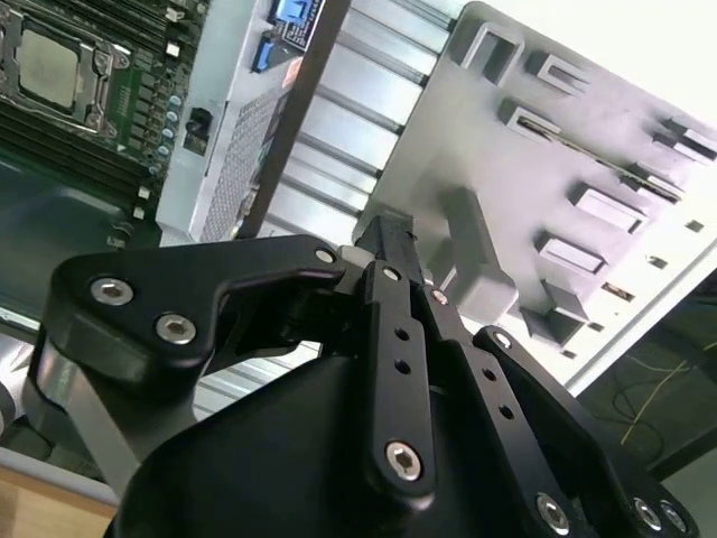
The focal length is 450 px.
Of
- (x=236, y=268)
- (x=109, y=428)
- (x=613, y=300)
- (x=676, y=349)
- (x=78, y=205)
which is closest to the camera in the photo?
(x=109, y=428)

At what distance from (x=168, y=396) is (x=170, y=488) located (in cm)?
2.0

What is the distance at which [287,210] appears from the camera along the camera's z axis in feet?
1.271

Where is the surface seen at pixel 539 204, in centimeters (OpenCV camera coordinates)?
(14.7, -4.9, 35.6)

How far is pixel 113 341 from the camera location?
67mm

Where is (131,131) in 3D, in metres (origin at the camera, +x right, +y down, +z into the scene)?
(-0.173, -0.103, 0.339)

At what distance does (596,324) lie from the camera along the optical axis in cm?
42.3

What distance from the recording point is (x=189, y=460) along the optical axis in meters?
0.057

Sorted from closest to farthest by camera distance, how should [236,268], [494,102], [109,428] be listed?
[109,428]
[236,268]
[494,102]

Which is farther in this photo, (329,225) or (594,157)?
(329,225)

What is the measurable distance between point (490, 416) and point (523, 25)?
30.1 centimetres

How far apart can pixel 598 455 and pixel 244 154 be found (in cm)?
23.2

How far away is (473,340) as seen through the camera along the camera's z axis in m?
0.122

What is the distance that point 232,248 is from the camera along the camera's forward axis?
100mm

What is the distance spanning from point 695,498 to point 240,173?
2100 millimetres

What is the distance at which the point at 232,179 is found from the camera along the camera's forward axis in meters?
0.261

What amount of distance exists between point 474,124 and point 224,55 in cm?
21.5

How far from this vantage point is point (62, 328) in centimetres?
6.9

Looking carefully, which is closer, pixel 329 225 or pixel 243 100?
pixel 243 100

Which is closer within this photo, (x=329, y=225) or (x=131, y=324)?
(x=131, y=324)

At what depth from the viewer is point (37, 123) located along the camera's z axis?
345 mm

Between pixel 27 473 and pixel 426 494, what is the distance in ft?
3.994

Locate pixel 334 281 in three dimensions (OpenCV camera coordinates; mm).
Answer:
(-6, 4, 113)
